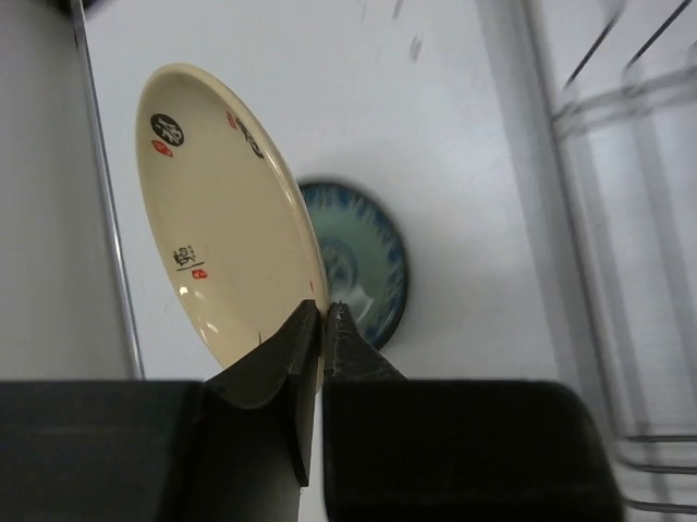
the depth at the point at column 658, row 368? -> around 0.241 metres
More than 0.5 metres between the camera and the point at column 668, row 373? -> no
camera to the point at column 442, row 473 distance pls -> around 0.029 metres
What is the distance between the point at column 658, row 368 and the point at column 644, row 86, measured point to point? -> around 0.160 metres
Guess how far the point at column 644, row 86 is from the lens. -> around 0.239 metres
